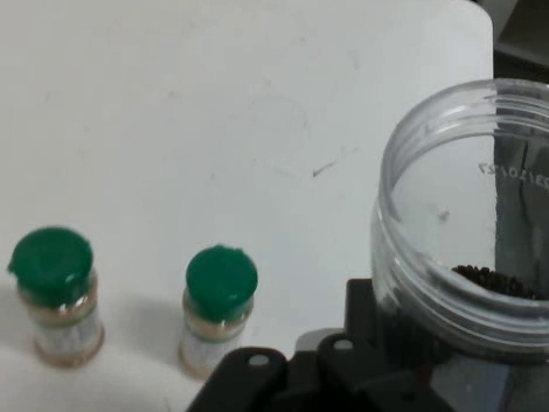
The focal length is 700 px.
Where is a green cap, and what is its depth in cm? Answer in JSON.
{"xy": [220, 274], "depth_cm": 35.7}
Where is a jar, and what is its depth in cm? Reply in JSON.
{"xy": [51, 259], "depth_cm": 34.1}
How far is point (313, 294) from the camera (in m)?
0.480
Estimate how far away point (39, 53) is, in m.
0.537
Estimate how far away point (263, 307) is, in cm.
46.6
